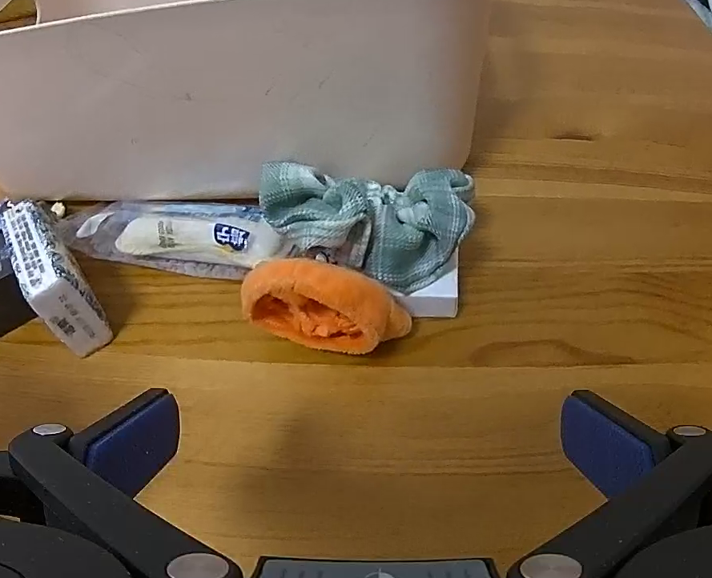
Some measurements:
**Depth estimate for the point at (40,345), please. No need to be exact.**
25 centimetres.

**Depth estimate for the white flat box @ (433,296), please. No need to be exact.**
24 centimetres.

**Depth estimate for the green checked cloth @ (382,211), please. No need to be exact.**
22 centimetres.

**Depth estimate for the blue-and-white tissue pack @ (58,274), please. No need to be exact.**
22 centimetres.

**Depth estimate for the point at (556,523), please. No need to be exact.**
19 centimetres.

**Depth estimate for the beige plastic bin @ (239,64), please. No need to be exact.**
22 centimetres.

